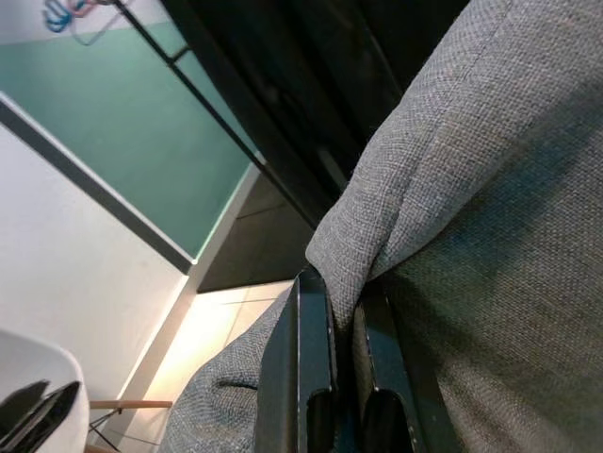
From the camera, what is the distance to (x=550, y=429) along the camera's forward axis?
9.9 centimetres

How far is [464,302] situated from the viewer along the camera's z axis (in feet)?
0.30

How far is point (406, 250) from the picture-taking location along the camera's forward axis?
80mm

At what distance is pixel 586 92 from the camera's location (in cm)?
6.8

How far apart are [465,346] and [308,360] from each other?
0.05m

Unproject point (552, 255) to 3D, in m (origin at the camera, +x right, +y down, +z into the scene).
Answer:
(0.054, 0.007, 0.082)

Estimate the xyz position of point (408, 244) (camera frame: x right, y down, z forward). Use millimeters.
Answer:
(22, 5, 79)

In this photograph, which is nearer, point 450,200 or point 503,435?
point 450,200

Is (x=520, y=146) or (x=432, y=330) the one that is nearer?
(x=520, y=146)

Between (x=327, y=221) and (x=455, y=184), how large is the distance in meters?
0.03

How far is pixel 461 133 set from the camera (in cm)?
6.9

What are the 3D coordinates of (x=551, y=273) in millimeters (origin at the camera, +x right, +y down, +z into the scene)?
(54, 11, 83)

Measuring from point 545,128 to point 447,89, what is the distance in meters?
0.02

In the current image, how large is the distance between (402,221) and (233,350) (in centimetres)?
5.8

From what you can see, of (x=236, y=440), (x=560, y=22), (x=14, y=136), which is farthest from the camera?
(x=14, y=136)

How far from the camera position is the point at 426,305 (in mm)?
95

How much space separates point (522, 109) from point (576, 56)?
1.2 centimetres

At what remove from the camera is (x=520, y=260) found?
85 mm

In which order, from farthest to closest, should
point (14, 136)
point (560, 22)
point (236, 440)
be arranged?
1. point (14, 136)
2. point (236, 440)
3. point (560, 22)

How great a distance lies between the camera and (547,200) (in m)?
0.08

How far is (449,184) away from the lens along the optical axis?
0.07 m

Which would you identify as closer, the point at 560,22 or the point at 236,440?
the point at 560,22
